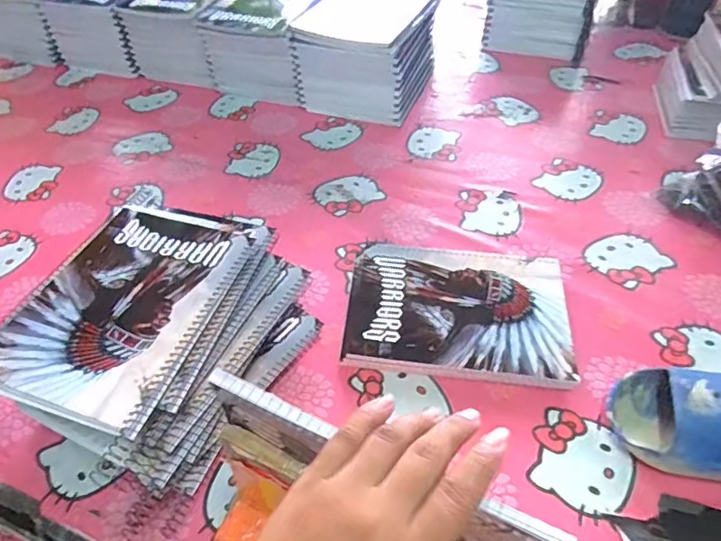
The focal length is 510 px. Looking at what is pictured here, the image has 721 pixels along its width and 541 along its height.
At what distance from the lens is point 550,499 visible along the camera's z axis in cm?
40.2

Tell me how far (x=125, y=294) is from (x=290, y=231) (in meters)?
0.228

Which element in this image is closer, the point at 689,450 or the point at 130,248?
the point at 689,450

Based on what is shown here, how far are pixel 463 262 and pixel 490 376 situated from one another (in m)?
0.134

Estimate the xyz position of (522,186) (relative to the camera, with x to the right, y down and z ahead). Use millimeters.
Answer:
(200, -105, 661)

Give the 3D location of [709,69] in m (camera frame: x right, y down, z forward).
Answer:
(0.461, -0.266, 0.723)

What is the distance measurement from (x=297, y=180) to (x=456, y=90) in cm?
32.5

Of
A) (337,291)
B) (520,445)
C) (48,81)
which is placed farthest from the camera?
(48,81)

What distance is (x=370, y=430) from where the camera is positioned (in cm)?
25.9

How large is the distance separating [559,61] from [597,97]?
4.77 inches

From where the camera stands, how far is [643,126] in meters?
0.752

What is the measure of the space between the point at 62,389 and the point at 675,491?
457mm

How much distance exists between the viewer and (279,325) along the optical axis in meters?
0.476

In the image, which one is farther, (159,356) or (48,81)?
(48,81)

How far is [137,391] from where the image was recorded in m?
0.350

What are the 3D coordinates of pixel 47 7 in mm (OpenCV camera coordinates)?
(-525, -440, 821)

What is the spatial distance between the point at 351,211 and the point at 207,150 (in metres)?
0.246

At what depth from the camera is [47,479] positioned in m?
0.396

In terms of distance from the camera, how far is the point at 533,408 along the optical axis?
1.477 feet

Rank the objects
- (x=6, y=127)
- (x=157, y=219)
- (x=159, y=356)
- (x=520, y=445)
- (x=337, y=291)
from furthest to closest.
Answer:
1. (x=6, y=127)
2. (x=337, y=291)
3. (x=157, y=219)
4. (x=520, y=445)
5. (x=159, y=356)

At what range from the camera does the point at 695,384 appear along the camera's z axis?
0.421 metres

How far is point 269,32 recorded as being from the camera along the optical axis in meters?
0.726

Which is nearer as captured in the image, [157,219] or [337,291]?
[157,219]
